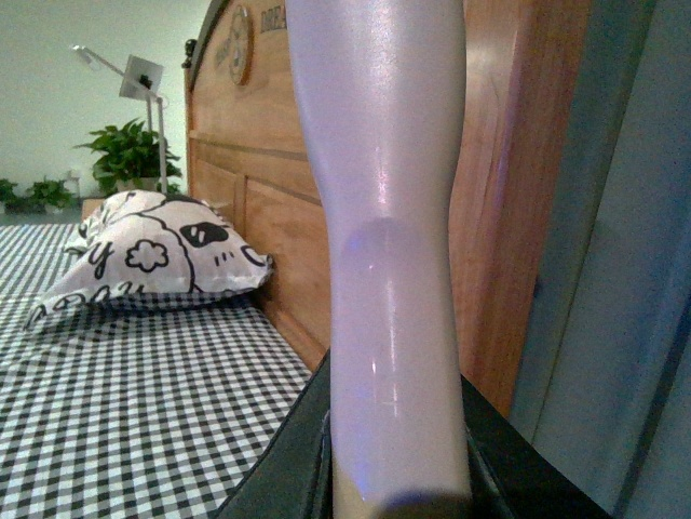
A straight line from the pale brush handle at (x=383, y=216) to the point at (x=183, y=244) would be 77.2 cm long.
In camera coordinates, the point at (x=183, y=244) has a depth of 78.7 cm.
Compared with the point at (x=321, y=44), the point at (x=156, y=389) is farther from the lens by 48.3 cm.
